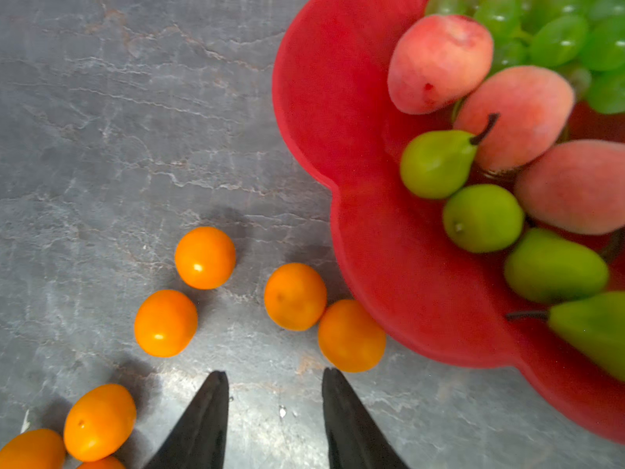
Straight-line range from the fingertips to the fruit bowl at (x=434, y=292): 73 millimetres.
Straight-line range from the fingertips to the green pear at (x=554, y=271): 121 millimetres.
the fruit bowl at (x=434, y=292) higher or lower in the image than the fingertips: Higher.
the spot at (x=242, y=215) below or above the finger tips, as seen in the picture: Above.
